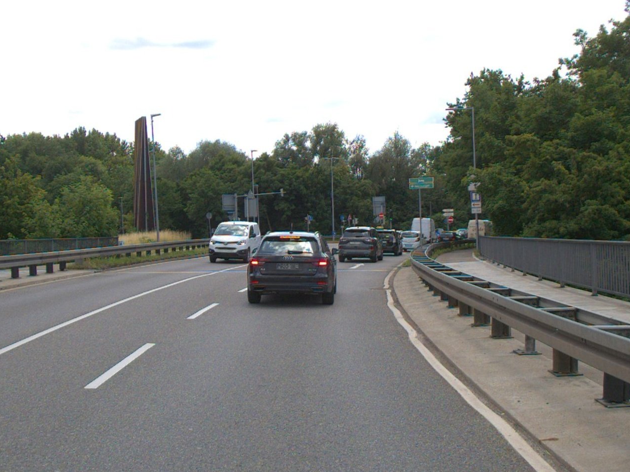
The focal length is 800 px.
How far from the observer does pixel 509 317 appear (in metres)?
8.91

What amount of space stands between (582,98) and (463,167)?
1090 centimetres

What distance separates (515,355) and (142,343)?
475 cm

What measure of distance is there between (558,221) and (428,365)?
97.3ft

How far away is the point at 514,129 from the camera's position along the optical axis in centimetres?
4650

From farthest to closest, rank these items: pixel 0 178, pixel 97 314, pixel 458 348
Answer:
pixel 0 178 → pixel 97 314 → pixel 458 348

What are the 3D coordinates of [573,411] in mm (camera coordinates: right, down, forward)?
(2039, 1323, 6486)

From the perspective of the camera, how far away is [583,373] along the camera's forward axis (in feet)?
25.6

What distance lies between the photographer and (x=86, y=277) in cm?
2505

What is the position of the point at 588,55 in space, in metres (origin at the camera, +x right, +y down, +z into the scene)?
(20.37, -12.86, 61.19)

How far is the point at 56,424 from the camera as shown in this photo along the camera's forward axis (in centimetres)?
617

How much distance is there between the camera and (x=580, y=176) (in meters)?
38.2

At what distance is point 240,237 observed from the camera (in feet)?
120

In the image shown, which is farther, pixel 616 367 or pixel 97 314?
pixel 97 314

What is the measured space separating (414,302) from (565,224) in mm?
22468

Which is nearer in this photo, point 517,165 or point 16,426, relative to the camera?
point 16,426

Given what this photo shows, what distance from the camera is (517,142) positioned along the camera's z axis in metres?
42.4

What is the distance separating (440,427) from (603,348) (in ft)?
4.47

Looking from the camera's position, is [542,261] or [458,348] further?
[542,261]

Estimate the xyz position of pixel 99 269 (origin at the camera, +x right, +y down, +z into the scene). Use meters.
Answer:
(-7.51, 1.11, 27.59)

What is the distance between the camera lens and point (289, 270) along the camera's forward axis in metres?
15.4

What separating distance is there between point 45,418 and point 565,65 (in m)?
61.9

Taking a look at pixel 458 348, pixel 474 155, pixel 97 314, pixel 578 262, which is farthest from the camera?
pixel 474 155
